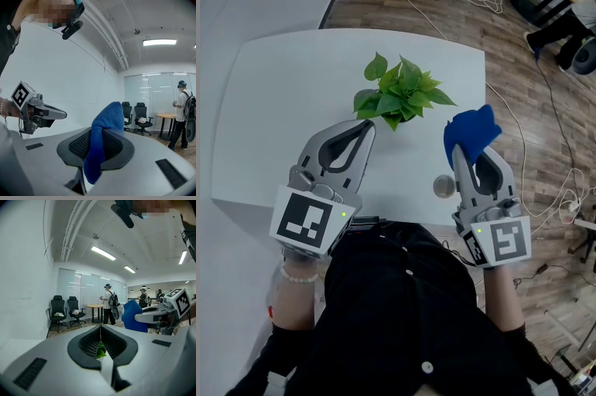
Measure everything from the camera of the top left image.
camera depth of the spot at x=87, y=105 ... 105.5 cm.
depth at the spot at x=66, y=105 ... 74.3 cm.
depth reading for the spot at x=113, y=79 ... 209.1 cm.
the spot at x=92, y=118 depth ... 115.9 cm.
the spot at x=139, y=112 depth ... 181.7 cm.
